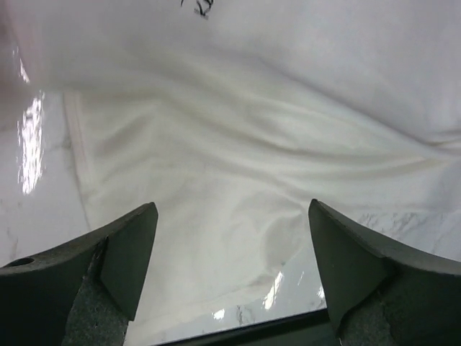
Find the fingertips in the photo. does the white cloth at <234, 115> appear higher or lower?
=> In the photo, the white cloth at <234, 115> appears higher than the fingertips.
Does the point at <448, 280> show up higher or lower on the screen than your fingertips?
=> In the camera image, the point at <448, 280> appears lower than the fingertips.
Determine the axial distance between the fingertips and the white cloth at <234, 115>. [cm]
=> Roughly 11 centimeters ahead of the tips.
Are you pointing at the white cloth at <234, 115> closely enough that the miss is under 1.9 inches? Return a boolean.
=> true
